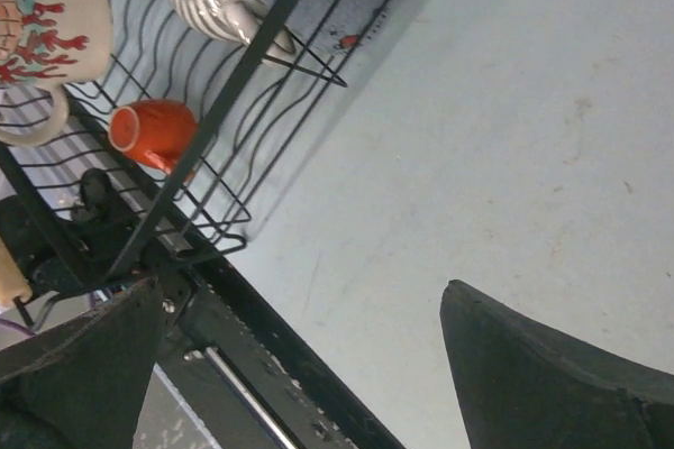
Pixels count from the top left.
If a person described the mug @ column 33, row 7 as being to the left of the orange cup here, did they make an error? No
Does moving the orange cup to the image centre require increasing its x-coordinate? Yes
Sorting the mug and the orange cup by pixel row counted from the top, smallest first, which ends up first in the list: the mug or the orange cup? The mug
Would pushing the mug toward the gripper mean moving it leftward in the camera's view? No
